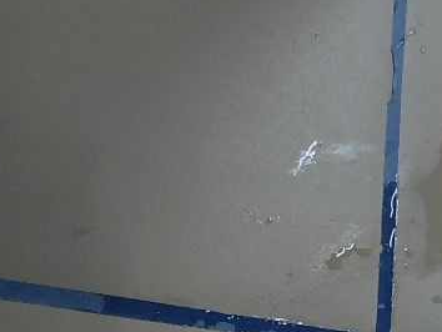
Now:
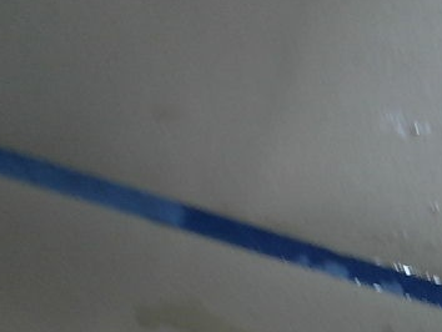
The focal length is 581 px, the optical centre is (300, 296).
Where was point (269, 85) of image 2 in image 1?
[157, 199]
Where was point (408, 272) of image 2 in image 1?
[279, 321]
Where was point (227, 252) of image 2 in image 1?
[142, 325]
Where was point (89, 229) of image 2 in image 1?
[32, 321]
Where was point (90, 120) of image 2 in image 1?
[24, 240]
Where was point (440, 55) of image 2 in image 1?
[278, 165]
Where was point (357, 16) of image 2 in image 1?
[215, 144]
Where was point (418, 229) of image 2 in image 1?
[281, 289]
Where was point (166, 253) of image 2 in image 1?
out of view
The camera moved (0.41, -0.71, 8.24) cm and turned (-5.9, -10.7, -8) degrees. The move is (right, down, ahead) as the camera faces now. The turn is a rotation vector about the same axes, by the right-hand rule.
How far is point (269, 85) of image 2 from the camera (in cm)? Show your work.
In image 1: (157, 199)
Lens distortion: small
Without the rotation = (157, 199) rotated by (5.9, 10.7, 8) degrees = (285, 128)
Shift in y = 128 - 85 = 43 px
Pixels from centre = 128 - 296 = -168 px
Depth = (focal length · move down - pixels from centre · move ahead) / shift = (581 · (-0.71) - (-168) · 8.24) / 43 = (-412.51 - (-1384.32)) / 43 = 971.81 / 43 = 22.6 cm
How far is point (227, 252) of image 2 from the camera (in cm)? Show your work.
In image 1: (142, 325)
Lens distortion: small
Without the rotation = (142, 325) rotated by (5.9, 10.7, 8) degrees = (255, 251)
Shift in x = 255 - 227 = 28 px
Pixels from centre = 255 - 300 = -45 px
Depth = (focal length · move right - pixels from centre · move ahead) / shift = (581 · 0.41 - (-45) · 8.24) / 28 = (238.21 - (-370.8)) / 28 = 609.01 / 28 = 21.8 cm
